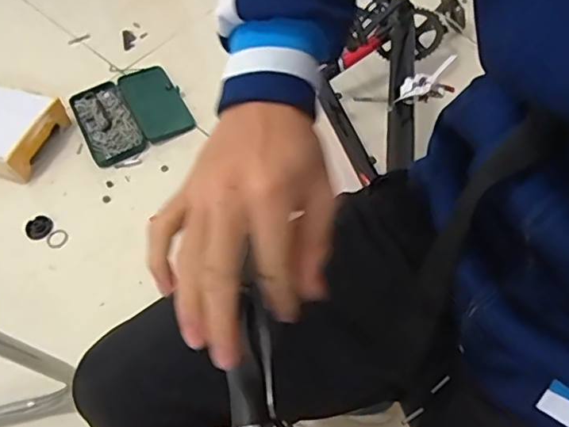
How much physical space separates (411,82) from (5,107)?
3.005 feet

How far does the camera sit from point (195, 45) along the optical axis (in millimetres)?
1419

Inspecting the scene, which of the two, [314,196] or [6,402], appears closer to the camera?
[314,196]

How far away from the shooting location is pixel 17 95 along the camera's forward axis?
128.8 cm

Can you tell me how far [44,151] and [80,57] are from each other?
13.79 inches

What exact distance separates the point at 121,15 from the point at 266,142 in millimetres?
1435

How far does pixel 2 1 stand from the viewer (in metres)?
1.663

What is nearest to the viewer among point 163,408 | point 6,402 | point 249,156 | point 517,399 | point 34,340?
point 249,156

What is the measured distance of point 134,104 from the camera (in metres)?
1.333

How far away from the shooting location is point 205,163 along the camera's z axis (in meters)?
0.323

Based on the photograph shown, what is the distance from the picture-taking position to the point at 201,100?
1.302 metres

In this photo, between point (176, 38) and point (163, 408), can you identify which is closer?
point (163, 408)

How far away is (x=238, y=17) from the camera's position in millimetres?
345

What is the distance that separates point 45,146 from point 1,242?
23.2 cm

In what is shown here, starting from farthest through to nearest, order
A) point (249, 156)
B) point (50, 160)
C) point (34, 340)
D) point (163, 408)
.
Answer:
point (50, 160)
point (34, 340)
point (163, 408)
point (249, 156)

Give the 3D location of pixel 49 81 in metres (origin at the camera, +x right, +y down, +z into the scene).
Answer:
(-0.585, -0.330, 1.381)

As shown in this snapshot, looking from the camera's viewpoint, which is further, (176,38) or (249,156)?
(176,38)

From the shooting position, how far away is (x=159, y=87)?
1359mm

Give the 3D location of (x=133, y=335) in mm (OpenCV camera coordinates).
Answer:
(-137, 111, 503)

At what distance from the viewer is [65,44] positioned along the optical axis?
59.28 inches

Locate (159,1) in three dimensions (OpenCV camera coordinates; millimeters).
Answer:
(-363, -616, 1605)

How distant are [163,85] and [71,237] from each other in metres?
0.449

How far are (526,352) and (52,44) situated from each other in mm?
1490
